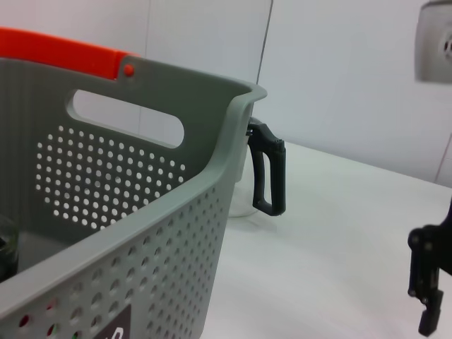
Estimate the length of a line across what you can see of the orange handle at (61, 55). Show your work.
Actual size ≈ 2.4 cm
Edges: (59, 67), (65, 38)
Size in the image = √((65 - 59)² + (67 - 38)²) = 30 px
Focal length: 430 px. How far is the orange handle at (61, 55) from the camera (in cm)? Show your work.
Depth = focal length × actual size / size in the image = 430 × 2.4 / 30 = 34.4 cm
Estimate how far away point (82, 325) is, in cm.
15.8
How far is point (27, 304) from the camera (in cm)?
11.9
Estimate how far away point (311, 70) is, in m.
0.848
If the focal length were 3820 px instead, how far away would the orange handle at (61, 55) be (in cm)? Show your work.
Depth = focal length × actual size / size in the image = 3820 × 2.4 / 30 = 305.6 cm
